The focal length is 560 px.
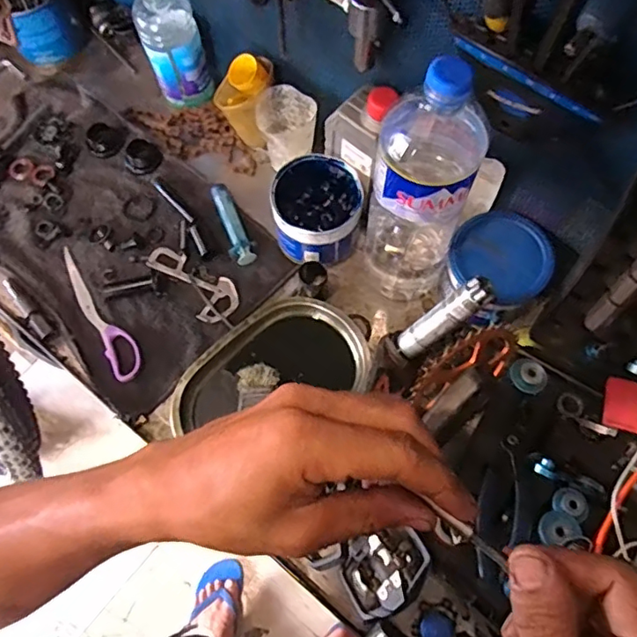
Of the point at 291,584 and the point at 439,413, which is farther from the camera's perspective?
the point at 291,584

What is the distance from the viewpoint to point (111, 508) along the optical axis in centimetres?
27.1

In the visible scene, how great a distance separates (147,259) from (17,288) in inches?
5.98

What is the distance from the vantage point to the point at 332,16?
1.964 ft

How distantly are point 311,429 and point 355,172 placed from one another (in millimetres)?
443

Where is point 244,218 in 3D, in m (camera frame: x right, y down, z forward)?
(-0.092, -0.124, 0.691)

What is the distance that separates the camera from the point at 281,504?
0.24m

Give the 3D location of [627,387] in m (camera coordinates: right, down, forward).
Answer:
(0.308, 0.069, 0.555)

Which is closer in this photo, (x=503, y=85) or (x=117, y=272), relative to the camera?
(x=503, y=85)

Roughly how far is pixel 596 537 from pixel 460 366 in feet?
0.62

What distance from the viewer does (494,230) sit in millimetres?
584

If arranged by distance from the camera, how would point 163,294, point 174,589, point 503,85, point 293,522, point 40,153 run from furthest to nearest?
point 174,589, point 40,153, point 163,294, point 503,85, point 293,522

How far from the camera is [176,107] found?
76.0cm

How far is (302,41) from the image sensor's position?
61.9 centimetres

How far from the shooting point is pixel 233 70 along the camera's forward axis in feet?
2.20

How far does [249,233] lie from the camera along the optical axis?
68.4 centimetres

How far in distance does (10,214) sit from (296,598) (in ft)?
3.42

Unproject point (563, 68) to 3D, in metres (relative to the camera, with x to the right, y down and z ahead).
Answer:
(0.171, -0.174, 0.387)

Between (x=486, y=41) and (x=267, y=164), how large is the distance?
377mm

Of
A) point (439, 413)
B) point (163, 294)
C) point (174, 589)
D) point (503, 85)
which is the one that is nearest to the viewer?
point (503, 85)

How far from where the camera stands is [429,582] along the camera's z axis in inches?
21.35

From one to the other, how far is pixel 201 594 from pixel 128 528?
115.3 cm

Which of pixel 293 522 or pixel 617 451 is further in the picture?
pixel 617 451
